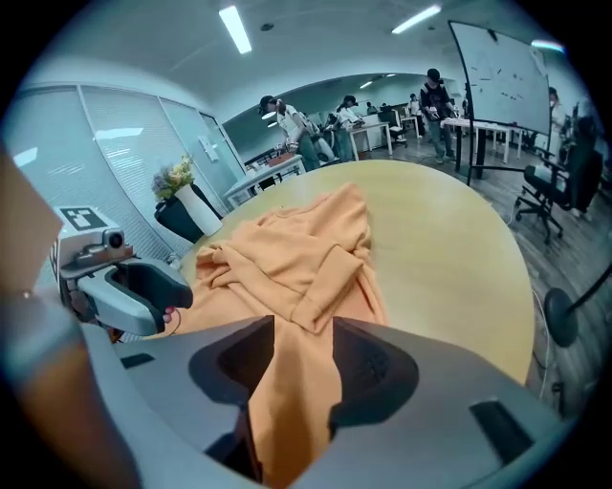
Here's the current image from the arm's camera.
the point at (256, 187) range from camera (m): 2.215
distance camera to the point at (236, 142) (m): 2.987
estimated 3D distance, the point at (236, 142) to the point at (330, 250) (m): 4.224
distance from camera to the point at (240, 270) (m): 0.217
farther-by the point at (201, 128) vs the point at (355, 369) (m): 1.586
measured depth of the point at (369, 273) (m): 0.147
